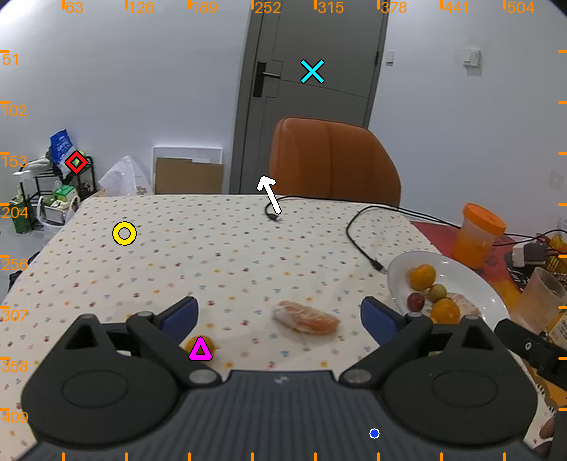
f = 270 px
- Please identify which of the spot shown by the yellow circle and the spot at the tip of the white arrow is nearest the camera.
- the spot shown by the yellow circle
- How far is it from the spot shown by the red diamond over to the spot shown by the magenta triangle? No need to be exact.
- around 1.7 m
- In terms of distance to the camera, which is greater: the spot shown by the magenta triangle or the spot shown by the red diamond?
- the spot shown by the red diamond
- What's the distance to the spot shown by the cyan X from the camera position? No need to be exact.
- around 1.4 m
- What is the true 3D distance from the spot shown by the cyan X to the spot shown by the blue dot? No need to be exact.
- around 1.7 m
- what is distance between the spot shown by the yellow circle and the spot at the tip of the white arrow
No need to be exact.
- around 1.4 m
